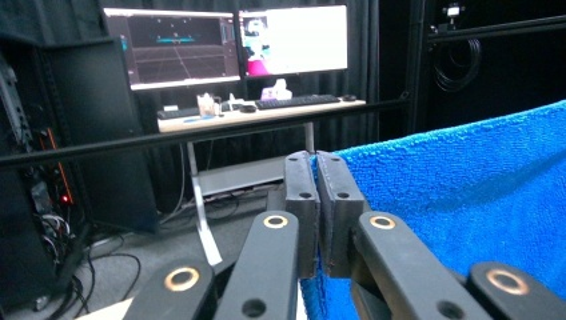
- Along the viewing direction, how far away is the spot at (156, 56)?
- Approx. 1.37 m.
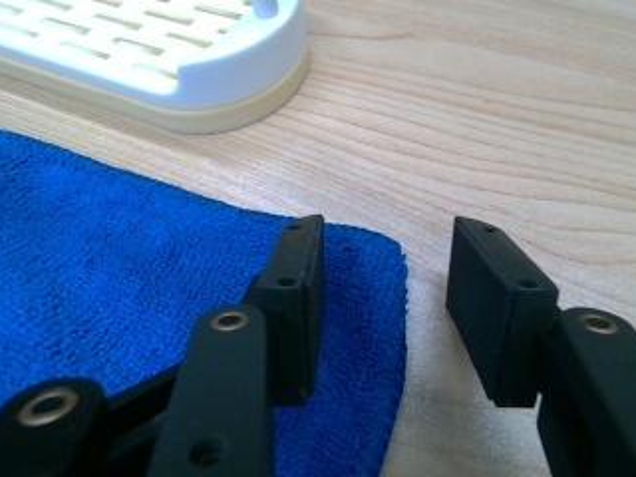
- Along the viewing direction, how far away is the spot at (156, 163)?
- Approx. 0.14 m.
